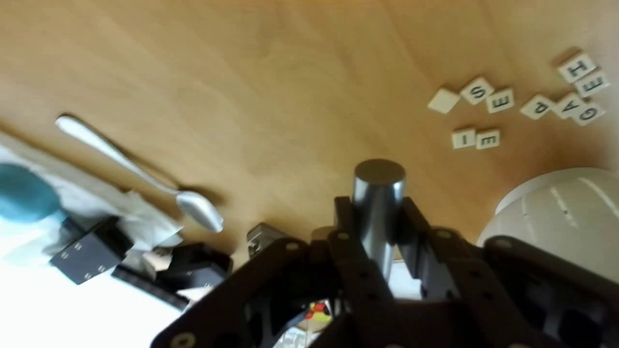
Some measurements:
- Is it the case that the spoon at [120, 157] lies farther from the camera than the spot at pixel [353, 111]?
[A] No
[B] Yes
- B
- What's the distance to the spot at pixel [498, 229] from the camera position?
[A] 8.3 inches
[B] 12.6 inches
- B
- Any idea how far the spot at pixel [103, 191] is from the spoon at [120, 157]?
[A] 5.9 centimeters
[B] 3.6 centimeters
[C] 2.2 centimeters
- A
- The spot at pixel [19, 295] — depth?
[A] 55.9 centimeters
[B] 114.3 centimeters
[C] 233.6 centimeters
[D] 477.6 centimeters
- A
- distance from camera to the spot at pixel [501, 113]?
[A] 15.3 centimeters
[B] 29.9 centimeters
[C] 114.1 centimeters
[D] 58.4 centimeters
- B
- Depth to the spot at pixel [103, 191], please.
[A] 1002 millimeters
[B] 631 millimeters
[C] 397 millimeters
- C
